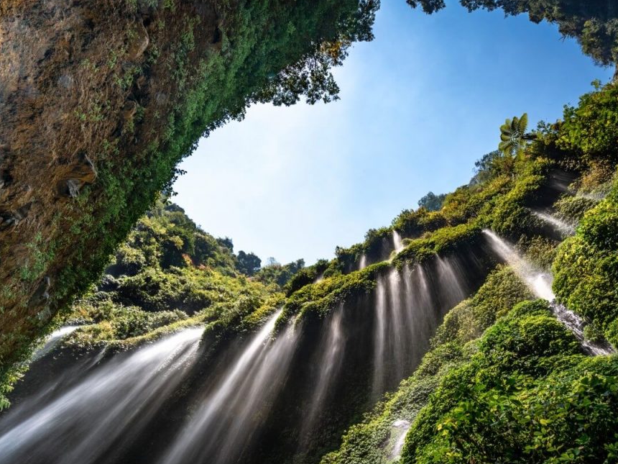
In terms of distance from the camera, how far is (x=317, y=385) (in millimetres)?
14480

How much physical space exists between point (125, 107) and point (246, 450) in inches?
491

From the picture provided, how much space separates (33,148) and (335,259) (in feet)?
77.6

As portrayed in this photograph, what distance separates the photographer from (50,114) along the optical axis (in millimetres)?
5987

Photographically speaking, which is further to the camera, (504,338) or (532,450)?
(504,338)

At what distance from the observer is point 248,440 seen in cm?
1324

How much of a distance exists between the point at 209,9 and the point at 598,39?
128 feet

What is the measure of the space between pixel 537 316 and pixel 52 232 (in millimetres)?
12028

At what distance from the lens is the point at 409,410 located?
36.6ft

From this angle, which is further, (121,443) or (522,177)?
(522,177)

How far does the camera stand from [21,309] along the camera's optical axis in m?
6.90

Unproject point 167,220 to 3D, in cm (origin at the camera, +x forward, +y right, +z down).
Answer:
(5041, -2124, -173)

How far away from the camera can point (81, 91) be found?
641 cm

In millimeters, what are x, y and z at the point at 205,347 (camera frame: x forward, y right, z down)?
(18819, -5742, 6442)

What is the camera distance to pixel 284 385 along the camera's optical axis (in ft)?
49.0

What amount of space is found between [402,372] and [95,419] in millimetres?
14118

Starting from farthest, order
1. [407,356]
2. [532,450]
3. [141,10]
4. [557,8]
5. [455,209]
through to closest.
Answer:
[557,8] → [455,209] → [407,356] → [141,10] → [532,450]

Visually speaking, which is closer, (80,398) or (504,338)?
(504,338)

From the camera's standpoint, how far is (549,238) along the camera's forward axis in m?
13.9

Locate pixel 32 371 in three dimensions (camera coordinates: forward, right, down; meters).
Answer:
(18.29, -14.97, 7.55)

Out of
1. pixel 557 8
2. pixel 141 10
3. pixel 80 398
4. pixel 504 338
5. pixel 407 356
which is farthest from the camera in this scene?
pixel 557 8

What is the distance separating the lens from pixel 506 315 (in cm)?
1111

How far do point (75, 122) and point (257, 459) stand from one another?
1236 cm
